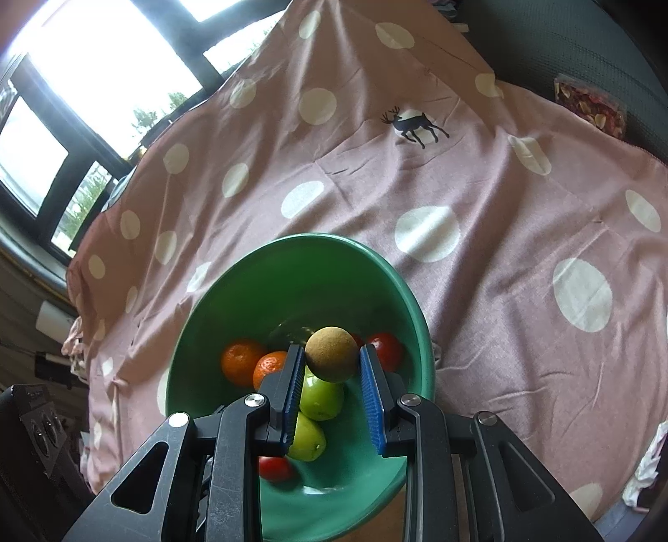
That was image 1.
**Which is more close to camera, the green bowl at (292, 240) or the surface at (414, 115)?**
green bowl at (292, 240)

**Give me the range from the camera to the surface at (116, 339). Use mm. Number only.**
451

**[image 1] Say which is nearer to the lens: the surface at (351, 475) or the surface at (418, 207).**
surface at (351, 475)

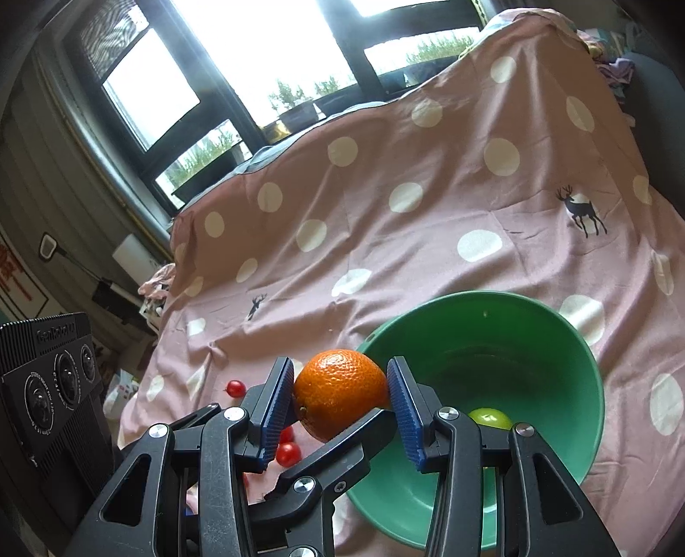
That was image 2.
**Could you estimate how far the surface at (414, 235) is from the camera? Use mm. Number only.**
420

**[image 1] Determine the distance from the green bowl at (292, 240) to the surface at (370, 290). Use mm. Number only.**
65

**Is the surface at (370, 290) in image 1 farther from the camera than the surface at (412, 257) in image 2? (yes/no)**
no

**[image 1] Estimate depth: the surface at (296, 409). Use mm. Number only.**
84

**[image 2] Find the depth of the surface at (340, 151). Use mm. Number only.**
526

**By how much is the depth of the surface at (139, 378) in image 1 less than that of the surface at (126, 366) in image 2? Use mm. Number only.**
1186

